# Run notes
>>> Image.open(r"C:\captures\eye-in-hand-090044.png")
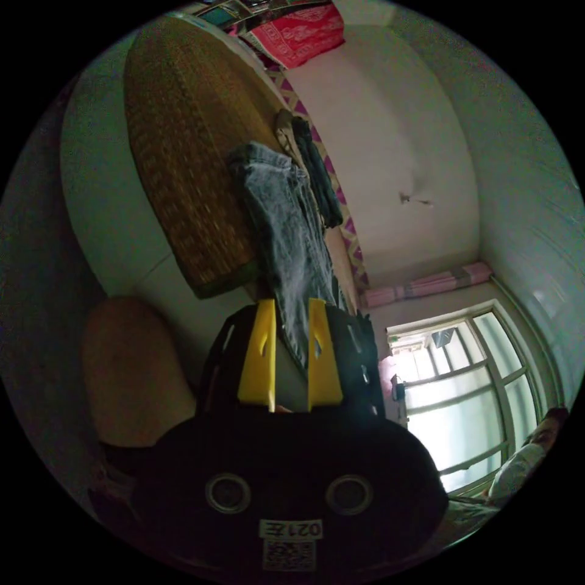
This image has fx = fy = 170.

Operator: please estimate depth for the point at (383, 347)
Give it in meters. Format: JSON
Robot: {"result_m": 2.04}
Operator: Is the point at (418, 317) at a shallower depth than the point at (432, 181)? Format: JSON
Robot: {"result": false}
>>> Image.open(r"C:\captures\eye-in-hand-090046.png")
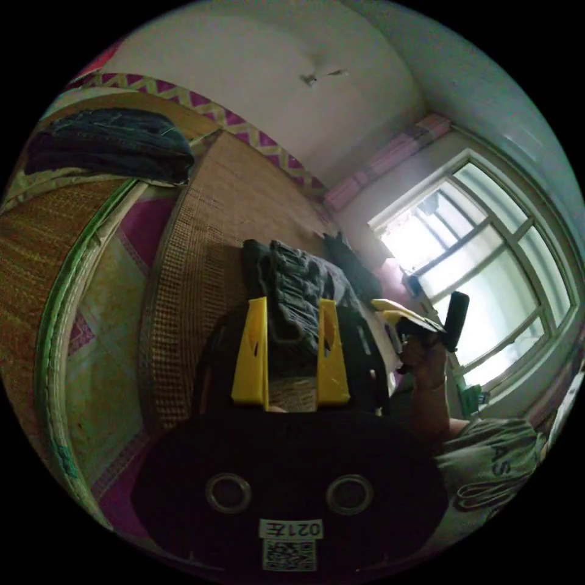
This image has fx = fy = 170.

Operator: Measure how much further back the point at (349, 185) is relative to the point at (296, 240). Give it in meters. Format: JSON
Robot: {"result_m": 1.15}
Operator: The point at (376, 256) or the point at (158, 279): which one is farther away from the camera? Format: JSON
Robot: {"result": "point at (376, 256)"}
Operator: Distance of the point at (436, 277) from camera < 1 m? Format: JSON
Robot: {"result": false}
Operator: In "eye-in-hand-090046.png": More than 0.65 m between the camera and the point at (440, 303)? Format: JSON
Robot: {"result": true}
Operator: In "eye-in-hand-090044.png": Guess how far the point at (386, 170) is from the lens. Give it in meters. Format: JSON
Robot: {"result_m": 1.61}
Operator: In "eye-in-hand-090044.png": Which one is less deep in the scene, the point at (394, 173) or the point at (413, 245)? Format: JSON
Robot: {"result": "point at (394, 173)"}
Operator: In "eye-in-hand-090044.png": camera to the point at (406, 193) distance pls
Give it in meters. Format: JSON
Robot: {"result_m": 1.71}
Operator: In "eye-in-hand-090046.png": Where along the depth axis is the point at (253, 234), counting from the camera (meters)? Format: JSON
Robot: {"result_m": 0.47}
